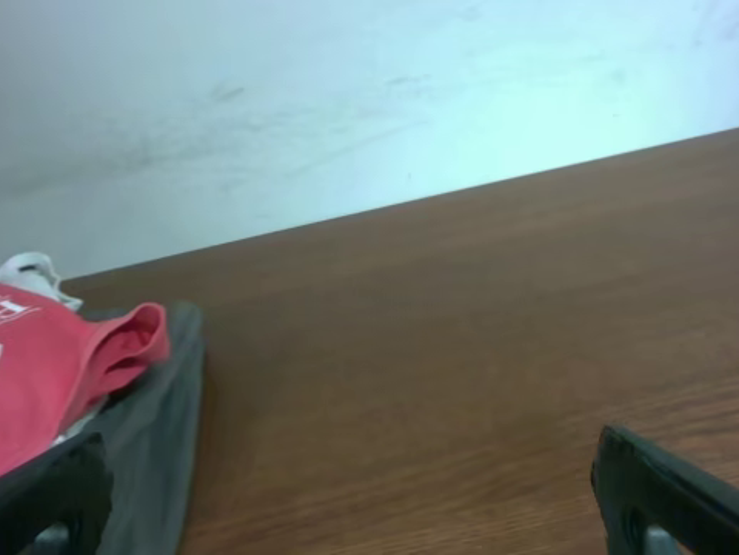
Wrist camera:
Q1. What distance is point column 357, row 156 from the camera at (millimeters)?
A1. ~595 mm

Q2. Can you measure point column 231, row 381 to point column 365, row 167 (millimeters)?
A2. ~321 mm

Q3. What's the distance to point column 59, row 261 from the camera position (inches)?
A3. ~23.6 in

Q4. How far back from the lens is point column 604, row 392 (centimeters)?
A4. ~31.3 cm

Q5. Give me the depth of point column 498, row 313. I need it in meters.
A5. ~0.403 m

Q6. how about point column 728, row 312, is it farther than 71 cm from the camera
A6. no

